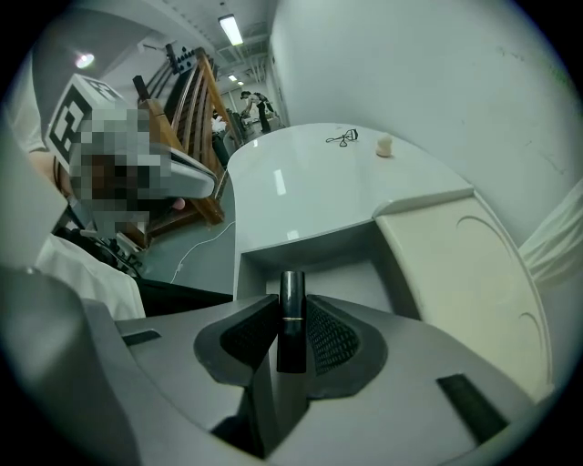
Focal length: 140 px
How much distance separates the camera from the dark lipstick tube seen at <290, 296>? Measure in centimeters.
11.1cm
Depth reading at the point at <229, 256>? Measure in centimeters.
122.9cm
how far away is the open white box seen at <314, 265> from the camera in this shot
Measure in centimeters.
15.9cm
How far from the camera would you say the point at <289, 156> is? Measure in centimeters.
37.4cm
What is the direct line distance between the dark lipstick tube seen at <290, 296> and the open white box seen at <314, 265>? Measure in centimeters.
5.8cm
Depth ordering question: the point at <238, 207> in front of the point at <360, 154> relative to the camera?
yes
How far away does the point at <217, 284> sit from the point where this was shot? Measure in centimeters.
107.5cm
Measured from the camera, is the point at <294, 143> farther than the point at <323, 157>?
yes
